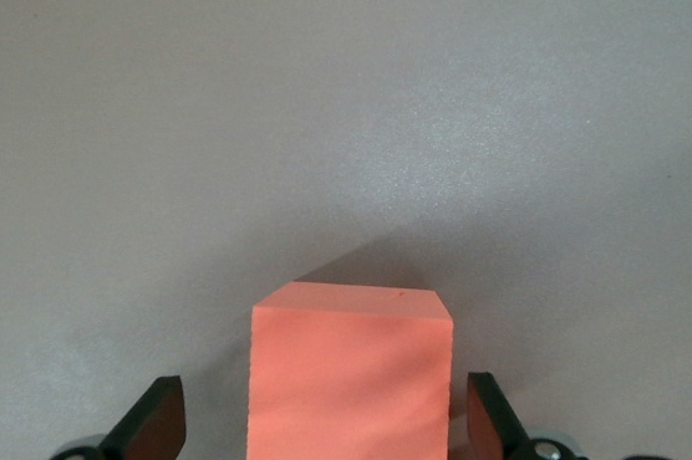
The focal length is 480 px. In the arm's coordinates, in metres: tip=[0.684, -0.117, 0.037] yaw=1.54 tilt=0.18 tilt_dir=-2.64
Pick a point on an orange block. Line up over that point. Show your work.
Orange block: at (347, 427)
Where the gripper would land: (325, 383)
Gap right in the picture: about 0.010 m
Gap up in the picture: about -0.008 m
Picture right, in the arm's axes = (cos(yaw), sin(yaw)) = (cos(1.54), sin(1.54)) = (0.031, 1.000)
Picture up, in the arm's axes = (-sin(yaw), cos(yaw)) = (-1.000, 0.031)
Move = gap right * picture right + gap up * picture up = 0.010 * (0.031, 1.000) + (-0.008) * (-1.000, 0.031) = (0.008, 0.010) m
Target = tip + move = (0.684, -0.117) + (0.008, 0.010) = (0.692, -0.107) m
Distance to move = sqrt(0.008^2 + 0.010^2) = 0.013 m
Lined up before moving (within 0.02 m)? 0.013 < 0.02, so yes
